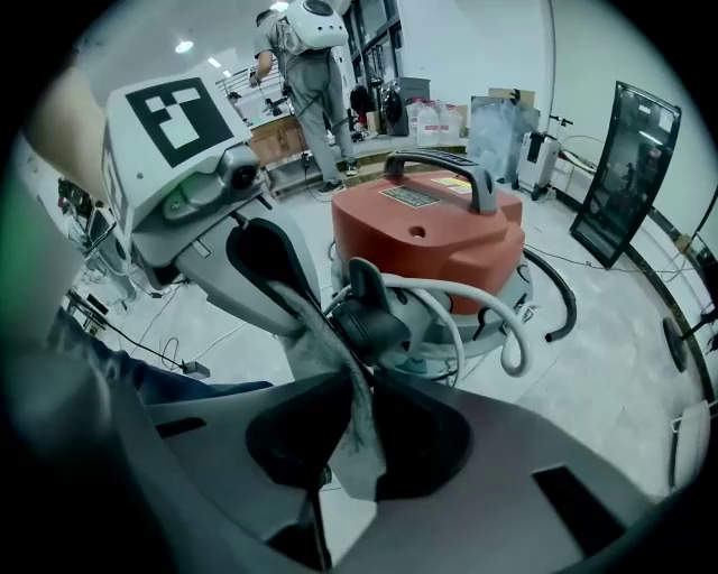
| the inlet at pixel <368, 318> distance from lens | 4.7 inches |
| point <475, 173> camera distance | 4.2 inches |
| the dust bag at pixel <325, 349> distance from lens | 4.6 inches |
| point <494, 163> distance from viewpoint | 45.9 inches |
